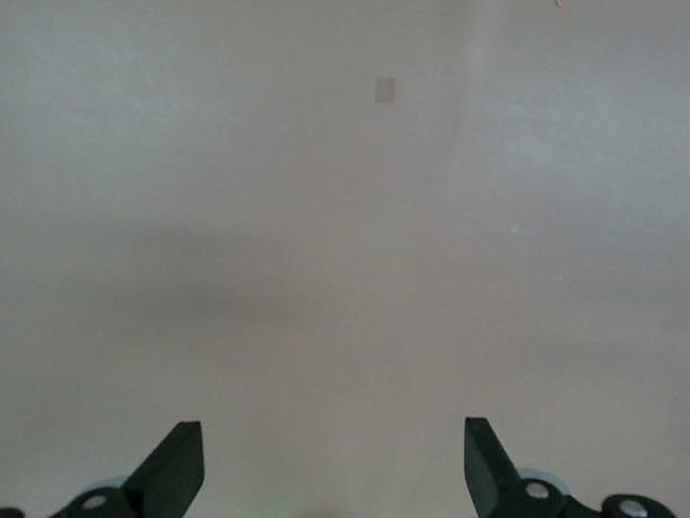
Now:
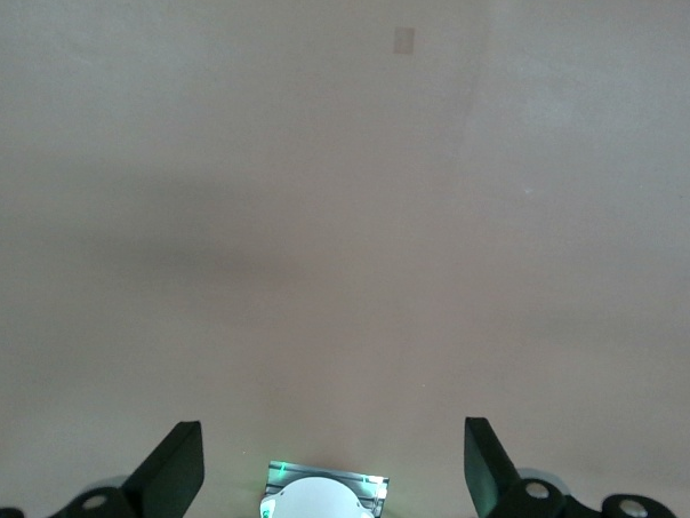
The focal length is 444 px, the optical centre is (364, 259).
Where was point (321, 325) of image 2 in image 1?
[314, 372]
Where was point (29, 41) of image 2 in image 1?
[27, 105]
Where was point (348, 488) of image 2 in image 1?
out of view
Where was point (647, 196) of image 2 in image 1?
[634, 229]
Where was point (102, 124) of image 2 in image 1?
[95, 179]
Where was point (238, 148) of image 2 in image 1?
[227, 197]
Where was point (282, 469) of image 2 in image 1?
out of view
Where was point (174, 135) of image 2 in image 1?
[164, 187]
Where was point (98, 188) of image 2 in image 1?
[90, 241]
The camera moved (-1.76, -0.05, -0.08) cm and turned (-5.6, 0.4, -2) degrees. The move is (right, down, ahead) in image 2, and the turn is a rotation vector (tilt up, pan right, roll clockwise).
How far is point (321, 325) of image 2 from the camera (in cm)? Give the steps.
Match in image 1: (314, 372)
Lens distortion: small
With the camera's turn undone = (314, 372) rotated by (5.6, -0.4, 2) degrees = (309, 325)
Disparity in x = 309 - 321 = -12 px
Pixels from centre = 309 - 364 = -55 px
Depth = (focal length · move right - pixels from centre · move ahead) / disparity = (444 · (-1.76) - (-55) · (-0.08)) / (-12) = (-781.44 - 4.4) / (-12) = -785.84 / (-12) = 65.5 cm
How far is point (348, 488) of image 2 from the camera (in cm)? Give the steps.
Match in image 1: out of view, so can't triangulate
Depth ≈ 72.9 cm
